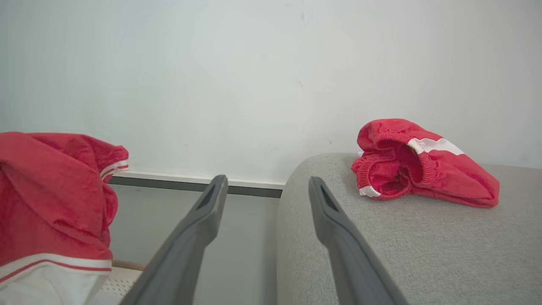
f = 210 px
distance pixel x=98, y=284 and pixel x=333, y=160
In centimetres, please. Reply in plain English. Going straight from pixel x=98, y=284 to pixel x=333, y=160 covers 40.7 cm.
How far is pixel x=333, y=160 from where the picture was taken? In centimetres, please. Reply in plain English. The distance between the camera and pixel x=333, y=160 comes out to 41.9 cm.
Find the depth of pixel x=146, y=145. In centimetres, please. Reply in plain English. Pixel x=146, y=145 appears at a camera distance of 71.2 cm.
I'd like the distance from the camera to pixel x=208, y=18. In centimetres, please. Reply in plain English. Measured from the camera, pixel x=208, y=18 is 51.6 cm away.
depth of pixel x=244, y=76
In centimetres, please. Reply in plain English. Pixel x=244, y=76 sits 58.8 cm from the camera.
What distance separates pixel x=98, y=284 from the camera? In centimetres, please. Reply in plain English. From where the picture was taken, pixel x=98, y=284 is about 22.9 cm away.
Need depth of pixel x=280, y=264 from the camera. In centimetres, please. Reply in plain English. From where the picture was taken, pixel x=280, y=264 is about 38.1 cm away.
